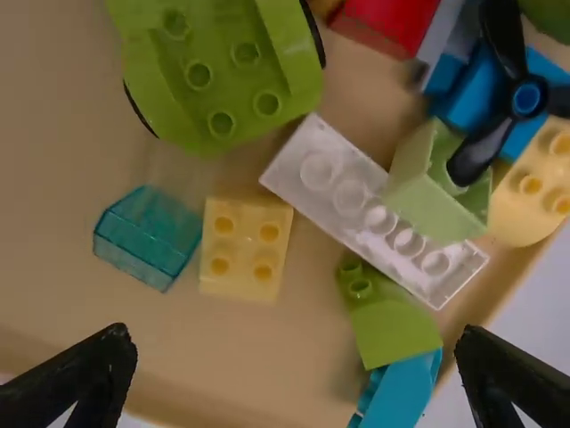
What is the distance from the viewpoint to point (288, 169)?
128 mm

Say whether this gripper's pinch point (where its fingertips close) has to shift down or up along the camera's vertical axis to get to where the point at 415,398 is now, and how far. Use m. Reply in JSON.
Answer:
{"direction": "down", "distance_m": 0.045}

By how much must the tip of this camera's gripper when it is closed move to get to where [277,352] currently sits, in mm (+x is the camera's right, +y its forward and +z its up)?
(-8, 79, -33)

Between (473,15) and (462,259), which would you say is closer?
(473,15)

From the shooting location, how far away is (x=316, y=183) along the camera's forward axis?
13.1cm

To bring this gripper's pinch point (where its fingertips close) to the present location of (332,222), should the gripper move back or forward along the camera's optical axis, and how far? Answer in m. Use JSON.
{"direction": "forward", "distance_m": 0.041}

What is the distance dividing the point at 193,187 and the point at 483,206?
0.11 m

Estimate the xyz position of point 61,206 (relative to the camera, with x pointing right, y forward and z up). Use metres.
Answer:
(-0.097, 0.145, 0.005)

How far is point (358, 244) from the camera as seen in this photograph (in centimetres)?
13.9

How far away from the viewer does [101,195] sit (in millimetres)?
144

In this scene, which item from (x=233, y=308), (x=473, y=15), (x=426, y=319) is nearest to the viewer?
(x=473, y=15)

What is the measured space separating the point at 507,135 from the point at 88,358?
0.455 feet

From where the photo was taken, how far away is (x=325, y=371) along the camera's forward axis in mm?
179

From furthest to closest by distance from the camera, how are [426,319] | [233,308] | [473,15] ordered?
1. [233,308]
2. [426,319]
3. [473,15]

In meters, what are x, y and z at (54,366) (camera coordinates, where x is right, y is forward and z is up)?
(-0.047, 0.067, -0.029)

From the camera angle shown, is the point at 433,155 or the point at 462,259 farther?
the point at 462,259

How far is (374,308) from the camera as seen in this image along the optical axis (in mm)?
139

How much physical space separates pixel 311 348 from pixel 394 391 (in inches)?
1.70

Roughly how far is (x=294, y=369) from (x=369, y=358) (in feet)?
0.17

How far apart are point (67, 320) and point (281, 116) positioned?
14.1 cm

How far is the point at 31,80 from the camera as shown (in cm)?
12.9

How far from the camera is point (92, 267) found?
155 mm

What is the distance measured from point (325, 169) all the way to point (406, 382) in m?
0.10

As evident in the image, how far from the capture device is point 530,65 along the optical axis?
11.5 centimetres

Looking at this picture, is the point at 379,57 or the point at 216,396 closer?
the point at 379,57

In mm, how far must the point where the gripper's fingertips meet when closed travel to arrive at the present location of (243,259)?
48

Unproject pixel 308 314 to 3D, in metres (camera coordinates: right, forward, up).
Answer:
(0.008, 0.167, -0.046)
